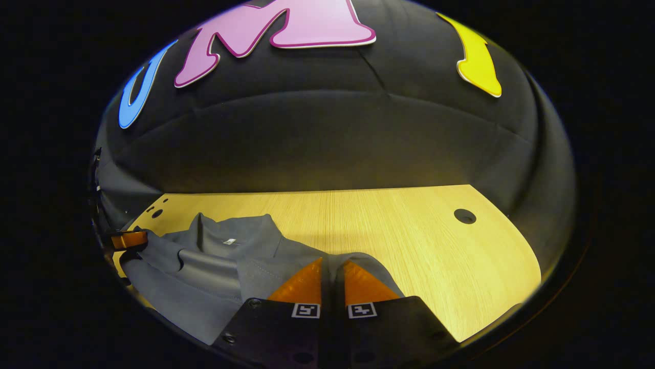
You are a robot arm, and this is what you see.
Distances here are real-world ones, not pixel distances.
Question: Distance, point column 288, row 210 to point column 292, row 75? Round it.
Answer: 26 centimeters

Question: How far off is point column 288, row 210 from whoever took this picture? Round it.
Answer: 30 centimeters

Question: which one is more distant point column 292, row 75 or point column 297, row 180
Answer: point column 297, row 180

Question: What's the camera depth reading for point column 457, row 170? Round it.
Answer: 30 centimeters

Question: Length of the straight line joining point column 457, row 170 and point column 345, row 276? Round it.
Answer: 38 centimeters

